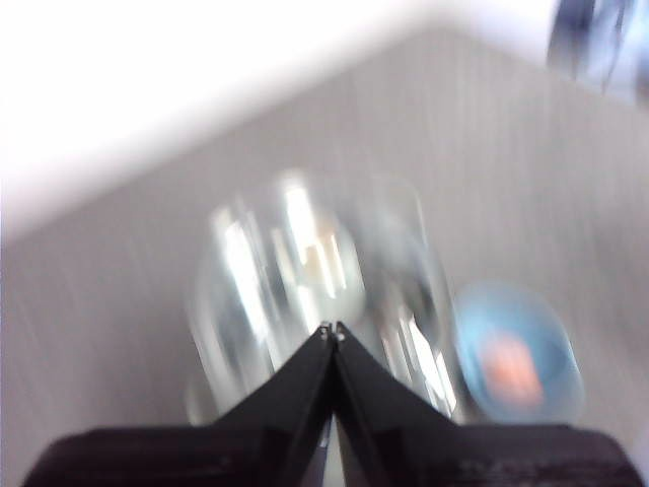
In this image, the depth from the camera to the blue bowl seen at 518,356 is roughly 48 cm.
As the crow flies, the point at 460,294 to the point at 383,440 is 52 cm.
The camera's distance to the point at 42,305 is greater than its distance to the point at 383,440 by 50 cm.
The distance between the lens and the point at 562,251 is 60 cm.
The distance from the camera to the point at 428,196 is 67 cm.
